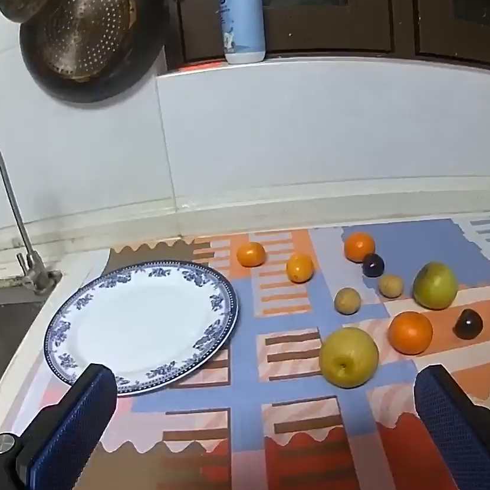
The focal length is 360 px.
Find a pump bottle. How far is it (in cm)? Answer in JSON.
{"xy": [240, 8], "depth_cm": 39.7}
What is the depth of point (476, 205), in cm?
55.1
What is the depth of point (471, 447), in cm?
6.5
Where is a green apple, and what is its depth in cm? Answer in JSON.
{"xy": [435, 284], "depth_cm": 33.5}
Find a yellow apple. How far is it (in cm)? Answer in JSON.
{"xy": [349, 356], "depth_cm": 26.5}
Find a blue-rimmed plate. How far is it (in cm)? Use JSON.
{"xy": [205, 353], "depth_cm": 31.3}
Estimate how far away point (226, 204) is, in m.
0.532
